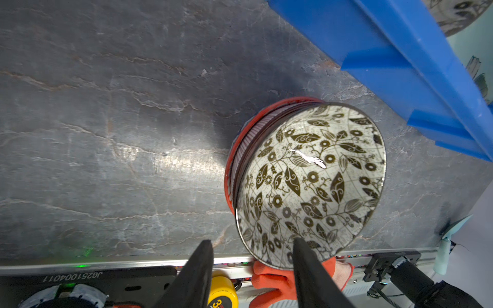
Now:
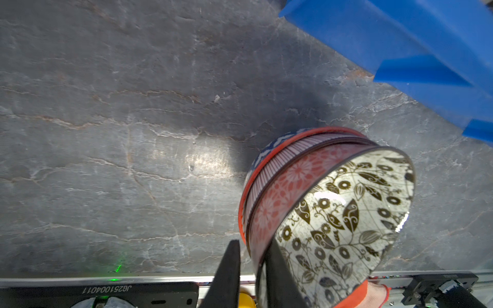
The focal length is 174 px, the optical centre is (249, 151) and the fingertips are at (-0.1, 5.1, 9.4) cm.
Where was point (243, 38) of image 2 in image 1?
[230, 17]
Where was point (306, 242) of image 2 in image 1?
[296, 212]
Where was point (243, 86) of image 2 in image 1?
[229, 63]
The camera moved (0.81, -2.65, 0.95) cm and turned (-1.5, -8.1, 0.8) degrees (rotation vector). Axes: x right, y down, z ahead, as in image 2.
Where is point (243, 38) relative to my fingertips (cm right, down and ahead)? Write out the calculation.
In image 1: (230, 17)
Lens distortion: small, but non-square pixels can throw off triangulation
Depth ~ 13.4 cm
Right of the camera ~ -0.5 cm
Down from the camera ~ -8.2 cm
Offset = (right, down, depth) - fingertips = (-0.5, -8.2, 13.4) - (-0.1, 5.1, 9.4) = (-0.4, -13.3, 4.0) cm
Between the fingers? no
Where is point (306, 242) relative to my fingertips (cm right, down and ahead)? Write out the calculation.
In image 1: (296, 212)
Lens distortion: small, but non-square pixels can throw off triangulation
Depth ~ 15.0 cm
Right of the camera ~ 4.9 cm
Down from the camera ~ 7.3 cm
Offset = (right, down, depth) - fingertips = (4.9, 7.3, 15.0) - (-0.1, 5.1, 9.4) = (5.0, 2.2, 5.6) cm
Between the fingers? no
